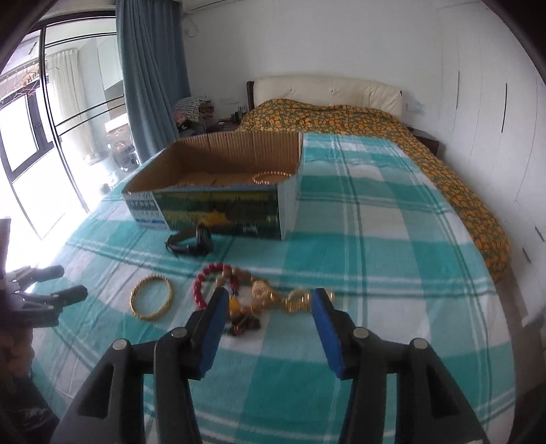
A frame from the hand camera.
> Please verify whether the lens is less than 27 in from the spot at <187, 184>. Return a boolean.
True
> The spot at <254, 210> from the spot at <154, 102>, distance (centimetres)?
About 190.2 cm
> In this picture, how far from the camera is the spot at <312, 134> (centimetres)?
About 64.6 cm
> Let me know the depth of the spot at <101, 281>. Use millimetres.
About 250 mm
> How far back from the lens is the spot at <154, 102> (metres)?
About 1.381 m
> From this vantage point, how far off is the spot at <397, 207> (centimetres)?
About 31.4 cm
